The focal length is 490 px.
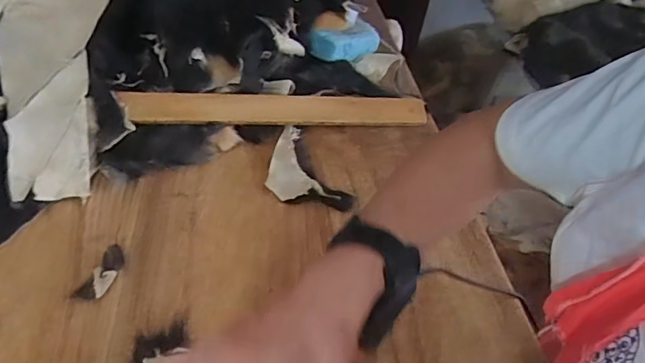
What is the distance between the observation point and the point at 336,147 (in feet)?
2.326

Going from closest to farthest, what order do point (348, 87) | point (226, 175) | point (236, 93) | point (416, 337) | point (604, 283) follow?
1. point (604, 283)
2. point (416, 337)
3. point (226, 175)
4. point (236, 93)
5. point (348, 87)

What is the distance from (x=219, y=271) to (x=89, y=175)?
221 mm

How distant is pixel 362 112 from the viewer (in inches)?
29.43

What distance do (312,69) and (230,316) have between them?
448mm

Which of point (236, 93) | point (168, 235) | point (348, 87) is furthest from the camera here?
point (348, 87)

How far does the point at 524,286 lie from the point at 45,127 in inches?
56.63

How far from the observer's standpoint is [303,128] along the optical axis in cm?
72.7

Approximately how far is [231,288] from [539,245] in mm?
1437

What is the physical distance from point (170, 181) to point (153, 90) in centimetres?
13.9

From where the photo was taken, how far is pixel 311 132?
2.386 feet

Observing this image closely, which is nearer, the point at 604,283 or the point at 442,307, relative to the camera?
the point at 604,283

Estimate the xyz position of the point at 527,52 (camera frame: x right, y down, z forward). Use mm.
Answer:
(618, -387, 1468)

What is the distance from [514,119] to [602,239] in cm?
11.9

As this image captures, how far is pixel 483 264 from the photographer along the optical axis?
1.901 ft

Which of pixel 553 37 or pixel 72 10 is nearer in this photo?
pixel 72 10

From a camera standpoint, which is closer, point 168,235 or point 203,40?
point 168,235

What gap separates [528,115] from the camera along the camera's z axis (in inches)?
15.04

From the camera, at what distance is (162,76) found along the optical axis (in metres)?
0.682

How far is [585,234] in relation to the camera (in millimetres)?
321

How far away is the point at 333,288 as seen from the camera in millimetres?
332

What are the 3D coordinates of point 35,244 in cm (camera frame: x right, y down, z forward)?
(-31.6, 6.9, 53.7)

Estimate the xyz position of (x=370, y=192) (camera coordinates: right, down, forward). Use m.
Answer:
(0.064, 0.015, 0.650)
